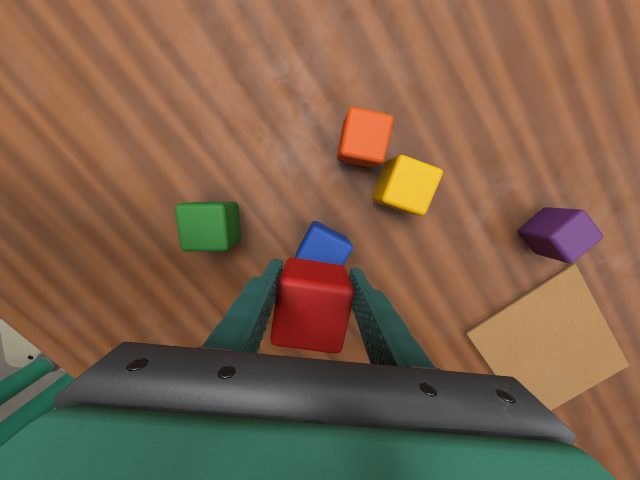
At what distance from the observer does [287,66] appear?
29.1cm

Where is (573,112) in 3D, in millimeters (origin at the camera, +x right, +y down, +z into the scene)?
(352, -177, 312)

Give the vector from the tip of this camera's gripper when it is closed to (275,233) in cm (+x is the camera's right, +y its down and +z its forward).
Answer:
(-6.3, -4.2, 13.1)

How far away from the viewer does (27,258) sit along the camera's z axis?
13.17 inches

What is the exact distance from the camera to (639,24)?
29.2 centimetres

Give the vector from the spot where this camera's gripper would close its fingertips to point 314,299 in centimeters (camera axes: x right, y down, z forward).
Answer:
(0.0, 1.2, -3.6)

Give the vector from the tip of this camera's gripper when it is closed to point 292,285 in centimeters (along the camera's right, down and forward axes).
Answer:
(-1.6, 0.1, -3.9)

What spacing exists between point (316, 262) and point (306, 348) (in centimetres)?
7.5

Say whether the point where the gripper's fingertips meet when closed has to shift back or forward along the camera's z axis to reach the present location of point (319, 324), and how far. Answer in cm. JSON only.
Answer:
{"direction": "back", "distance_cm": 3.2}

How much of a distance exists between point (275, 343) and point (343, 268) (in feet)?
0.285

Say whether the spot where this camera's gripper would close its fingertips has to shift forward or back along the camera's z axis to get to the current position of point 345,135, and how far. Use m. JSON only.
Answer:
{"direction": "forward", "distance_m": 0.055}

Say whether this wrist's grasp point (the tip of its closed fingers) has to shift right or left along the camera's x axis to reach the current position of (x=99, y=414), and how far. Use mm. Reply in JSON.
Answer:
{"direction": "left", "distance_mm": 43}

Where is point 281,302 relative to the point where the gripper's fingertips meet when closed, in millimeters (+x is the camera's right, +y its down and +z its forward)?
(-25, 14, -36)

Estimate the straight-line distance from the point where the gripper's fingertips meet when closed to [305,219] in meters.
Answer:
0.144

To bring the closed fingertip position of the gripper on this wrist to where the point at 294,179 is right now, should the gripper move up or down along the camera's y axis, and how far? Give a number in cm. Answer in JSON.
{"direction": "up", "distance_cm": 11.9}

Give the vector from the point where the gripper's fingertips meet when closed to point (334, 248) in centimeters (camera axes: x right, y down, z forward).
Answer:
(2.2, -2.2, 7.7)

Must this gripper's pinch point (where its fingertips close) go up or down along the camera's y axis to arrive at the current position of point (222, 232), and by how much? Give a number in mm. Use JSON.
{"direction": "up", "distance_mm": 42}

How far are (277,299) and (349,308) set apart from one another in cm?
5.5

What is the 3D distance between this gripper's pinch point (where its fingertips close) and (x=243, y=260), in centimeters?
17.9

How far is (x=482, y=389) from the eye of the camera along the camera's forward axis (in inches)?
2.71
